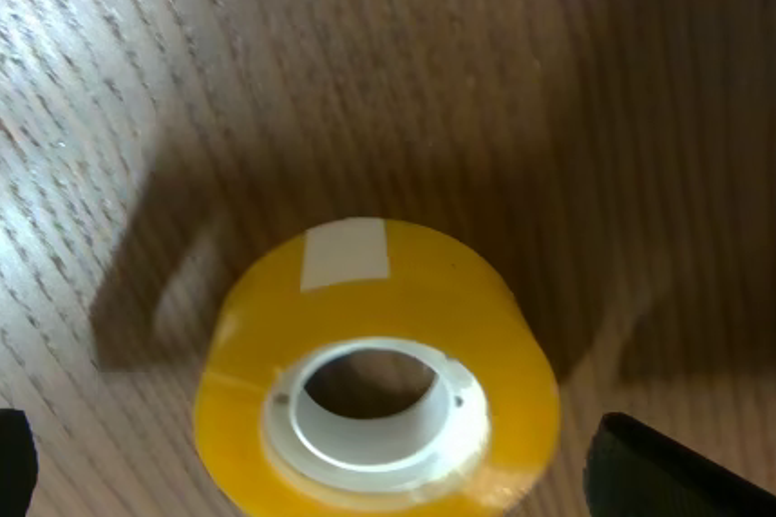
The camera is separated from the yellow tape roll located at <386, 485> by 0.10 meters.
